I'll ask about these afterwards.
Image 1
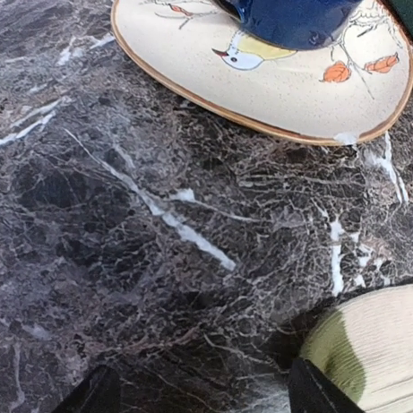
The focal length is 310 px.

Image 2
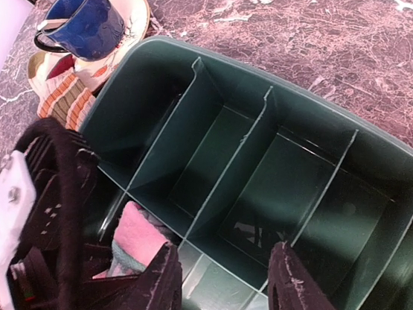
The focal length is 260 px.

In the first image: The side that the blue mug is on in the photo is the right.
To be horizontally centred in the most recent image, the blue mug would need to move right.
